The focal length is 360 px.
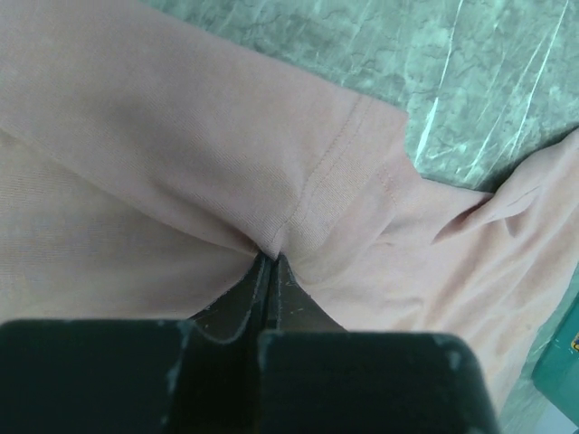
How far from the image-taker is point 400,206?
0.19 m

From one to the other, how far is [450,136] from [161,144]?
0.17 metres

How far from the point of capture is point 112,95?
112 mm

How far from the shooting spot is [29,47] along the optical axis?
99 millimetres

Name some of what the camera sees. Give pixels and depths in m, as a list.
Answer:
- t-shirt (181, 136): 0.125 m

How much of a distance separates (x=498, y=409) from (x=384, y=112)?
50.8cm

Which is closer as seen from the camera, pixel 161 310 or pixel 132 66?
pixel 132 66

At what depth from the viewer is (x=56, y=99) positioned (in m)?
0.11

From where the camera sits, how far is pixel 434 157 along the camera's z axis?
20.9 cm

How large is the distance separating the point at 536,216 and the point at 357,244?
18.4 centimetres

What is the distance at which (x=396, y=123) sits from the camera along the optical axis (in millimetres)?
175

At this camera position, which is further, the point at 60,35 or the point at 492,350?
the point at 492,350

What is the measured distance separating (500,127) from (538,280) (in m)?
0.18

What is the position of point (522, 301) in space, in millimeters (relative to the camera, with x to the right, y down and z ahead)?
(221, 78, 331)

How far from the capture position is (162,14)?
110mm

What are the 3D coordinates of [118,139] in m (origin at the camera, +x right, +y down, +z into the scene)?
(-0.057, -0.027, 0.118)

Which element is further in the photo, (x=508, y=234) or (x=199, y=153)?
(x=508, y=234)

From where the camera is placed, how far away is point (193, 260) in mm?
150
